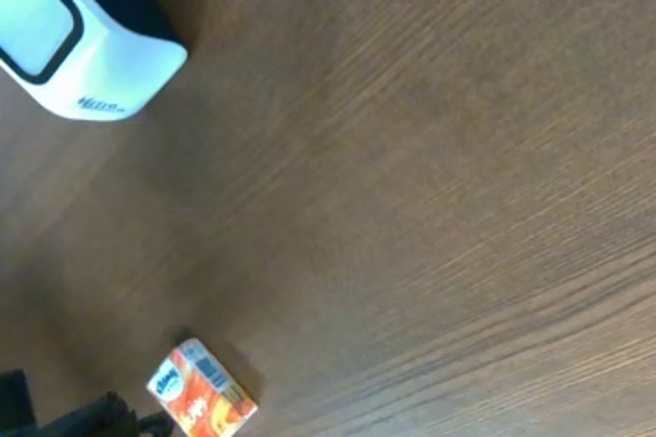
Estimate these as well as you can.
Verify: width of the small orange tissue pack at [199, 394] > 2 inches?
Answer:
Yes
